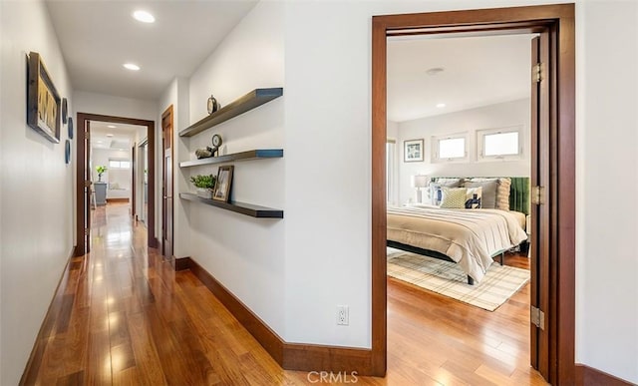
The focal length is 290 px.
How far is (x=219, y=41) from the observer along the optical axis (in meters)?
2.59

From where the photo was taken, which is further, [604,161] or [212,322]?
[212,322]

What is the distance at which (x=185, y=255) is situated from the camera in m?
3.54

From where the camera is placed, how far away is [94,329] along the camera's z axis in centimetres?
209

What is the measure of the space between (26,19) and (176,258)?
103 inches

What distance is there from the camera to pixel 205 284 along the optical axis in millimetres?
2955

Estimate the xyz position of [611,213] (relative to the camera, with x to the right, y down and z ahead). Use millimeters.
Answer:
(1467, 105, 1438)

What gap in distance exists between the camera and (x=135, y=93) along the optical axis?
4.13 metres

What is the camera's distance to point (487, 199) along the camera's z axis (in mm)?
4539

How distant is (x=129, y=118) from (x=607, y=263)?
5.49 metres

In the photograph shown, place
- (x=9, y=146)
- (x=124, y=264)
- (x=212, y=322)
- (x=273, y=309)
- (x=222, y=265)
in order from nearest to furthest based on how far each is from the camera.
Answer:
(x=9, y=146) → (x=273, y=309) → (x=212, y=322) → (x=222, y=265) → (x=124, y=264)

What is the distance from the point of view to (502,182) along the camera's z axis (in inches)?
178

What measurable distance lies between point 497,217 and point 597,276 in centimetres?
228

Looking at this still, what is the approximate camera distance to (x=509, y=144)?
4.76 meters

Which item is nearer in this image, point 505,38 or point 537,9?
point 537,9

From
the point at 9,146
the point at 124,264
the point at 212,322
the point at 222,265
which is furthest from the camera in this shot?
the point at 124,264

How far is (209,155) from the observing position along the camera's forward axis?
8.83ft

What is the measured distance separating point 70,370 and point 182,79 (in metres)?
3.01

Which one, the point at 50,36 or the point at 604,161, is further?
the point at 50,36

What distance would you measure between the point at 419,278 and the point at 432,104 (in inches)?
126

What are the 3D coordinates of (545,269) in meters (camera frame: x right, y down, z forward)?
(1.24, 0.42, 1.57)

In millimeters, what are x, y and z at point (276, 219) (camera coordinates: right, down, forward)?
(-260, 165, 1758)

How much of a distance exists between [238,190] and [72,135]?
300 centimetres
